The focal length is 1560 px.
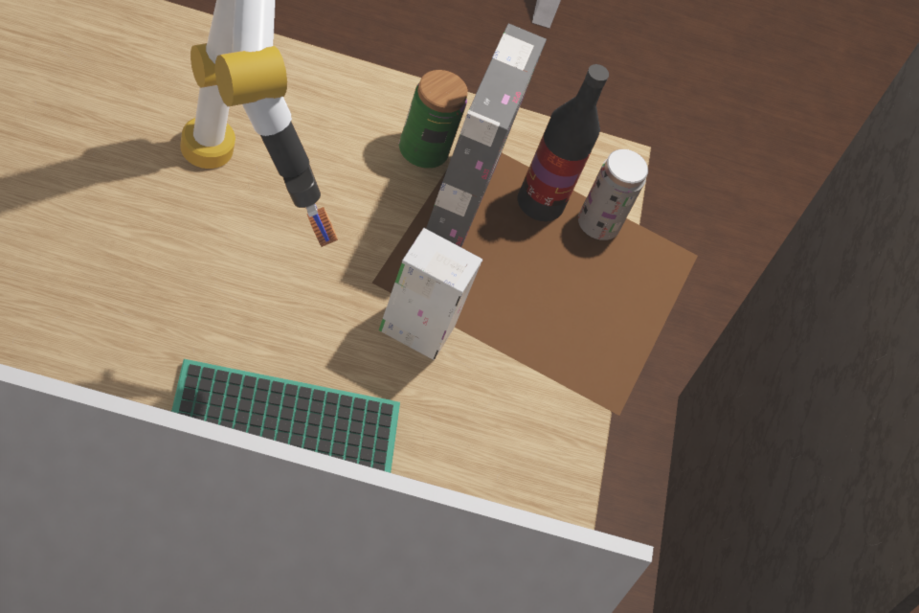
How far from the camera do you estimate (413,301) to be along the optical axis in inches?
84.29

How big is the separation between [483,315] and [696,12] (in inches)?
67.92

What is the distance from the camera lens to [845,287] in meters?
2.293

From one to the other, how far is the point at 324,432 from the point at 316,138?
0.522 m

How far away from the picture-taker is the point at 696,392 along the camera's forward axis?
9.800ft

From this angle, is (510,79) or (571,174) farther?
(571,174)

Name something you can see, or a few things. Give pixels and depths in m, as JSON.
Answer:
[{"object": "box", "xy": [429, 293], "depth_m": 2.113}, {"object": "jar", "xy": [433, 119], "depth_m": 2.312}]

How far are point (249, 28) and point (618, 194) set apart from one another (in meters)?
0.727

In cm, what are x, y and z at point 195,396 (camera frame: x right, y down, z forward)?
(-35.2, 11.9, 208.6)

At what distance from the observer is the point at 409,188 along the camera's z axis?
2384 millimetres

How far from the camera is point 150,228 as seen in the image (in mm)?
2235

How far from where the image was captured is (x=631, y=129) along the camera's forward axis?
137.62 inches

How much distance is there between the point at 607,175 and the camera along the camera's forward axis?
90.99 inches

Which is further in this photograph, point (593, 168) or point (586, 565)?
point (593, 168)

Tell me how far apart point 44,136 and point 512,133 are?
0.723m

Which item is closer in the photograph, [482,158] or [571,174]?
[482,158]

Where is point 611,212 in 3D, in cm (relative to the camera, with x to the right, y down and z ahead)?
(22.8, -14.2, 234.8)

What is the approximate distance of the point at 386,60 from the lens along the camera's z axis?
3441 millimetres
